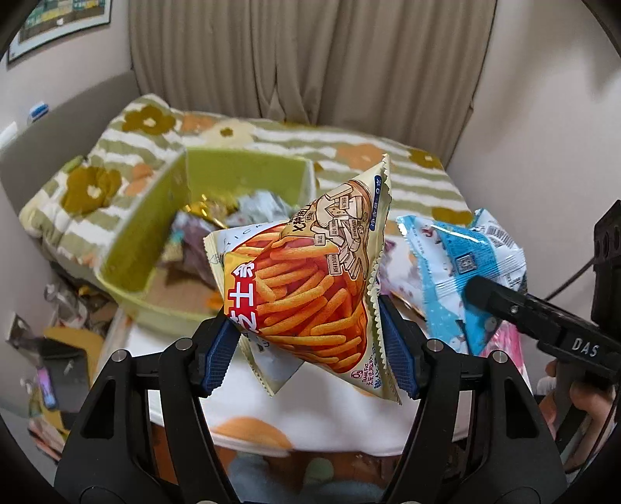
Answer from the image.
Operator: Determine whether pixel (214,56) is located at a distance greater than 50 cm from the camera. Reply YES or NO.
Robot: YES
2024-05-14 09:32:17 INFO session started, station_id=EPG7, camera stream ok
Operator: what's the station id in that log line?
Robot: The station id is EPG7.
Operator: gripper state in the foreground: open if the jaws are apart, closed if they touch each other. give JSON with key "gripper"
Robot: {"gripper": "open"}
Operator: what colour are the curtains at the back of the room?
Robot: The curtains are a beige-brown colour.
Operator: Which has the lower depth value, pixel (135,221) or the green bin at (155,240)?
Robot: Pixel (135,221)
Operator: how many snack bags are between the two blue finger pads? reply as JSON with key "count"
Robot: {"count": 1}
